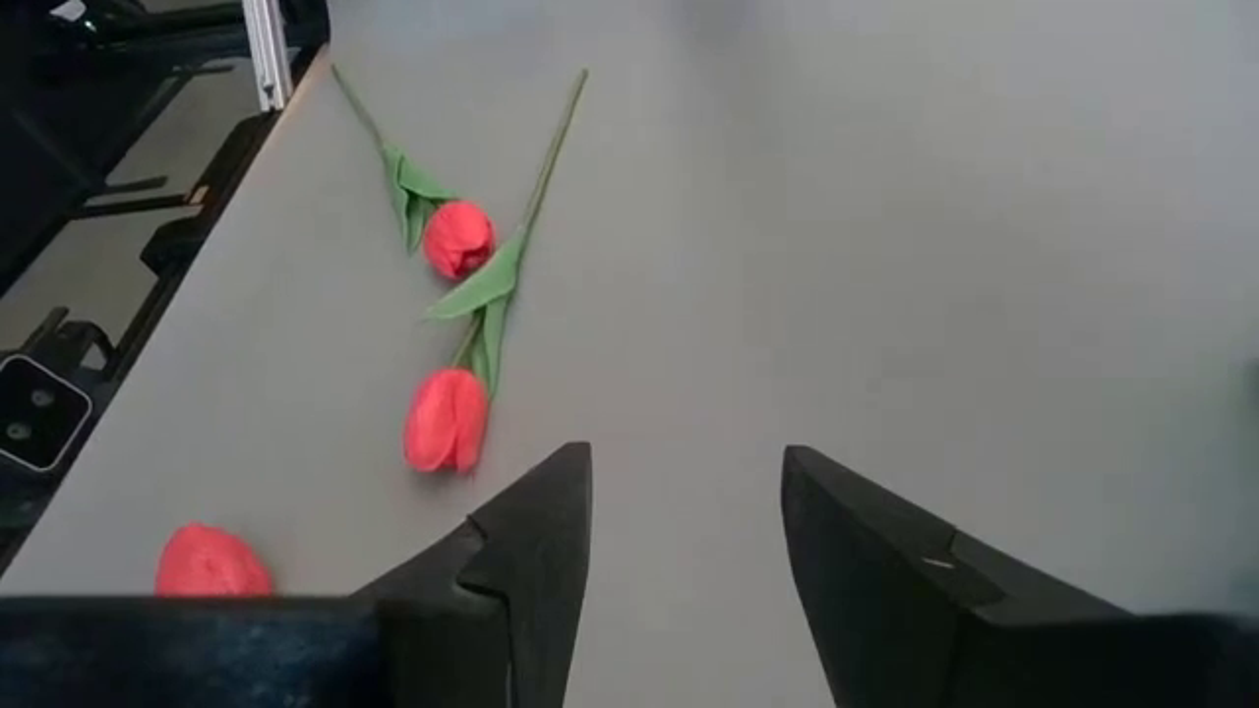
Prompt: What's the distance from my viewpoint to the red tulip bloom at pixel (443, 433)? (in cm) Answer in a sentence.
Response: Relative to the camera, the red tulip bloom at pixel (443, 433) sits at a depth of 25.3 centimetres.

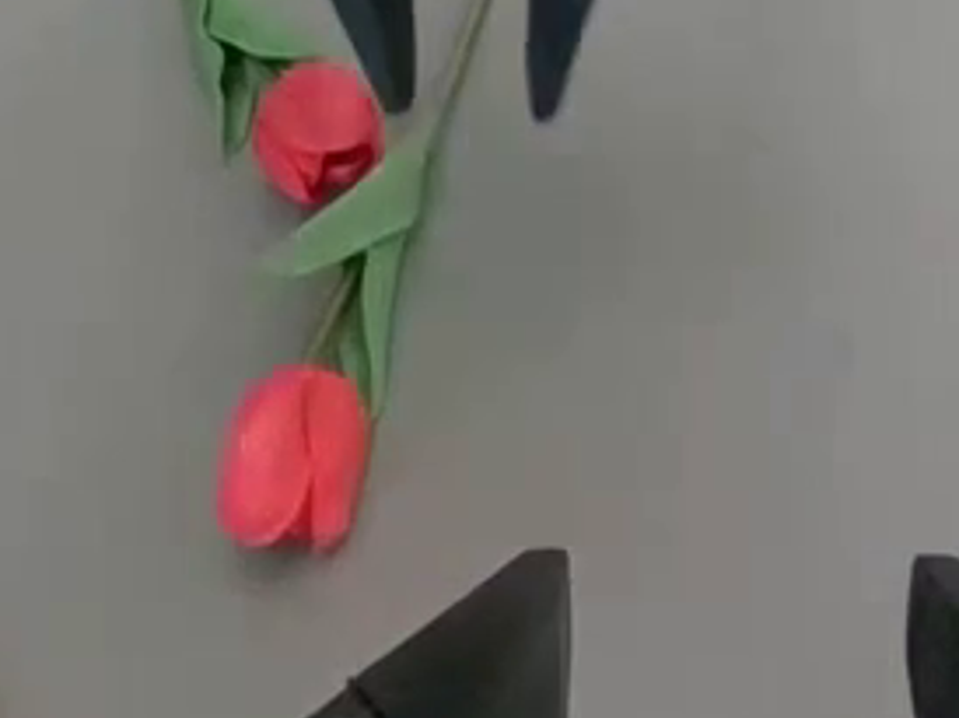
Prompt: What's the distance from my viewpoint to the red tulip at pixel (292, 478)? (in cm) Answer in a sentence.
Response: Relative to the camera, the red tulip at pixel (292, 478) sits at a depth of 25.0 centimetres.

